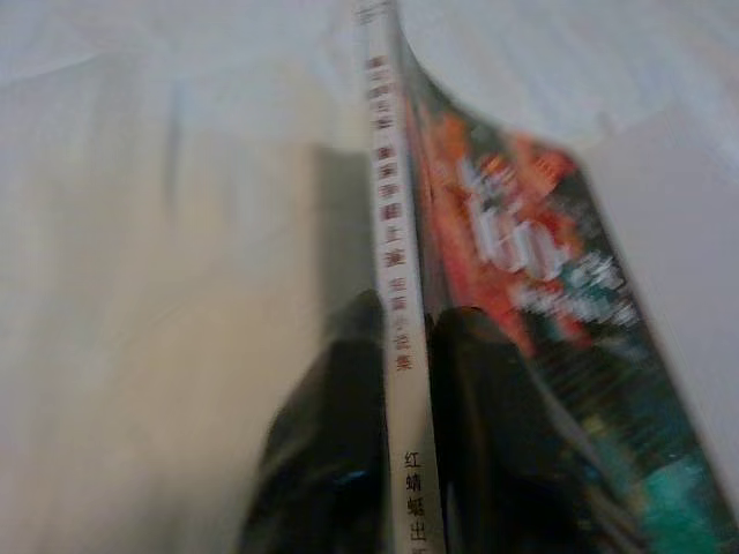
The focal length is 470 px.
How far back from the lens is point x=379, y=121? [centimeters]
about 12.3 cm
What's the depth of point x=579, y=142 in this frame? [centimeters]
about 25.3 cm
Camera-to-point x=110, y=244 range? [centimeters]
about 15.3 cm
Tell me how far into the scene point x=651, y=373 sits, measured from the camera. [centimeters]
about 16.5 cm
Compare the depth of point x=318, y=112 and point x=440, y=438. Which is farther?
point x=318, y=112
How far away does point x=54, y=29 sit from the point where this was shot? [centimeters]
about 20.1 cm
